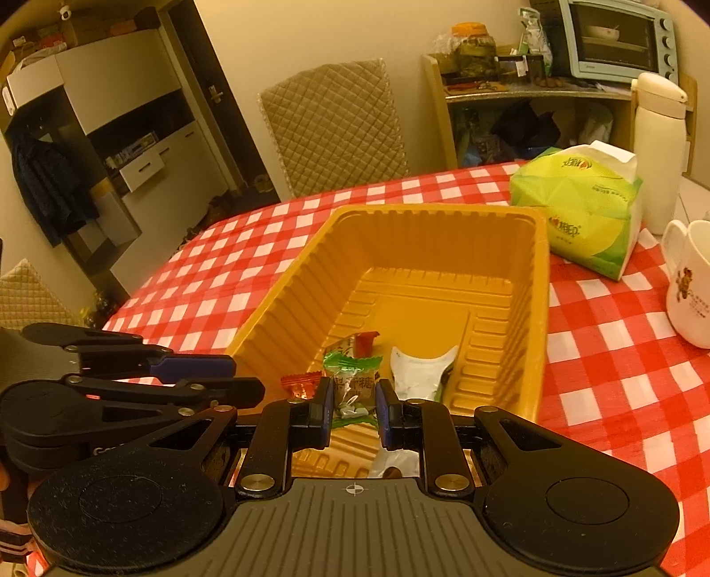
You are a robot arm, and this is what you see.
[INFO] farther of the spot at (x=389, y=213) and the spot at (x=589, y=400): The spot at (x=389, y=213)
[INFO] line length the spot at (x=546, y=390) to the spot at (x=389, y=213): 22 centimetres
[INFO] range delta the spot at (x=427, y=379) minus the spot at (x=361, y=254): -13 centimetres
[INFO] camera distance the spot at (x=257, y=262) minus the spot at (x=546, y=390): 24 centimetres
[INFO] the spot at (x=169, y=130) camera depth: 228 centimetres
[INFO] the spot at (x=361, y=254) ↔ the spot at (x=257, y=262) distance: 17 centimetres
